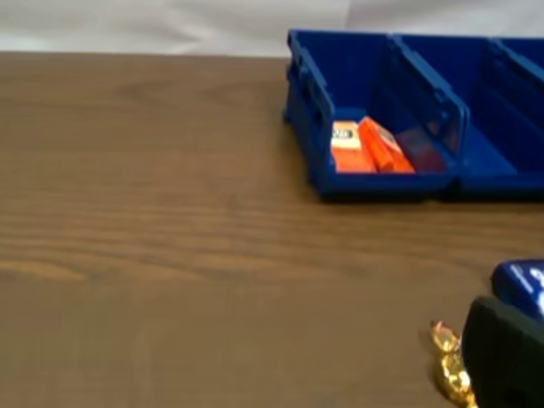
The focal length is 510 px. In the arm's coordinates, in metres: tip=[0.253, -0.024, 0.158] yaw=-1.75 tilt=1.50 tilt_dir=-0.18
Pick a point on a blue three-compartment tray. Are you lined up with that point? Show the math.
Blue three-compartment tray: at (524, 117)
Going straight down, the gripper lands: below the picture
Error right in the picture ≈ 0.258 m
Error up in the picture ≈ 0.332 m
Picture right, in the arm's axes = (cos(yaw), sin(yaw)) = (cos(-1.75), sin(-1.75)) = (-0.178, -0.984)
Picture up, in the arm's axes = (-sin(yaw), cos(yaw)) = (0.984, -0.178)
Move = error right * picture right + error up * picture up = 0.258 * (-0.178, -0.984) + 0.332 * (0.984, -0.178) = (0.281, -0.313) m
New position = tip + move = (0.253, -0.024) + (0.281, -0.313) = (0.534, -0.337) m
Length of the move = sqrt(0.281^2 + (-0.313)^2) = 0.421 m
Lined up (within 0.02 m)? 0.421 >= 0.02, so no
